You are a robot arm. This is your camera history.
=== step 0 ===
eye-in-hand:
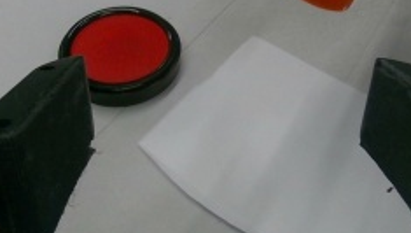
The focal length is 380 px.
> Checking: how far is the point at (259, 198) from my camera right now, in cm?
17.9 cm
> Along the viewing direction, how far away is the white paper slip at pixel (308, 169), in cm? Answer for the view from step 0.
19.0 cm
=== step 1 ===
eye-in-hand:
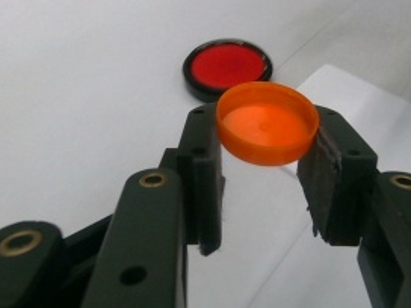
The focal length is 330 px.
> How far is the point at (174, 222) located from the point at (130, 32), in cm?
28.7 cm
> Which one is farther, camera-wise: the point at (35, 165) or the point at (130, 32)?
the point at (130, 32)
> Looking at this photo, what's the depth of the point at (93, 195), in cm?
20.2 cm
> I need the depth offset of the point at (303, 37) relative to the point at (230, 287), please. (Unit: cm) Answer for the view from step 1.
13.1 cm
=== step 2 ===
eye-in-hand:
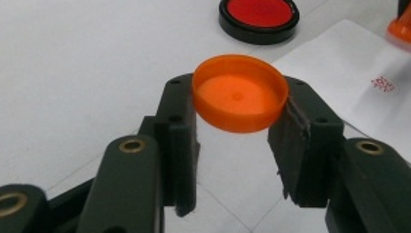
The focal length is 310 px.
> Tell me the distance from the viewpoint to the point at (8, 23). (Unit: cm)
25.6 cm
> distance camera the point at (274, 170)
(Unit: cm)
17.9 cm
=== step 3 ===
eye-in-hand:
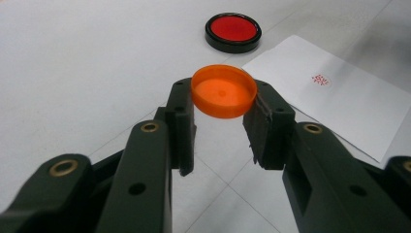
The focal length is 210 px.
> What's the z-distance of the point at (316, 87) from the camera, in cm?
22.1 cm
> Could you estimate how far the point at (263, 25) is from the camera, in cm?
28.6 cm
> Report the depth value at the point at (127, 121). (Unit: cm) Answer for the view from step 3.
18.4 cm
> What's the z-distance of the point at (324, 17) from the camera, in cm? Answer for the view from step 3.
31.1 cm
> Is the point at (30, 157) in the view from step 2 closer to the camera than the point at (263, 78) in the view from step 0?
yes
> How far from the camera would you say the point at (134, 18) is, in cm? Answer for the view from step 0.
23.1 cm
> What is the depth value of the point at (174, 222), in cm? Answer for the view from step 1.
6.1 cm
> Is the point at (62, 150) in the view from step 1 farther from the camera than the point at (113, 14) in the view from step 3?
no
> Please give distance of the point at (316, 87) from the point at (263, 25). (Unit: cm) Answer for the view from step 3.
11.9 cm
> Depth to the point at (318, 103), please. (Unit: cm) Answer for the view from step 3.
20.8 cm
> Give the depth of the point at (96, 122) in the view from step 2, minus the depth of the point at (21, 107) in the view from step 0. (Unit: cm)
12.1 cm
